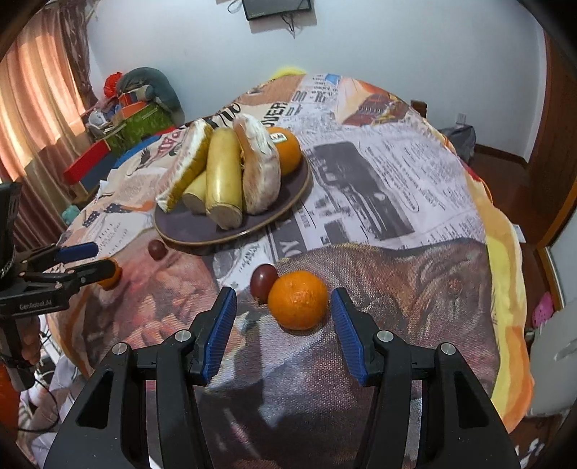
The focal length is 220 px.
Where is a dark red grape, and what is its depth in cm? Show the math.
Position in the image: (263, 283)
Edge pixels: (254, 298), (270, 264)
Apparent span = √((270 - 254)² + (298 - 264)²) = 38 px
Actual span ≈ 2.7 cm
Distance from the camera = focal length × actual span / apparent span = 220 × 2.7 / 38 = 15.6 cm
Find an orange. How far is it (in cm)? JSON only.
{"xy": [289, 152], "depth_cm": 22.1}
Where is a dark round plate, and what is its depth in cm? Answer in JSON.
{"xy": [188, 226], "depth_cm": 22.5}
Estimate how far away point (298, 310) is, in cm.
12.2
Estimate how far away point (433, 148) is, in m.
0.26
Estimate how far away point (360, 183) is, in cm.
22.7
